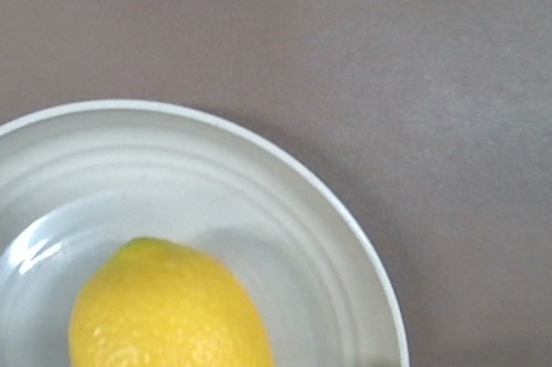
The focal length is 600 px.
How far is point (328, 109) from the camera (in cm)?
21.2
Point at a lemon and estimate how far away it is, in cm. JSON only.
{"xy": [168, 341], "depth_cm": 16.0}
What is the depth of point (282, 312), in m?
0.215
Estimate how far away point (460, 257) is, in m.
0.215
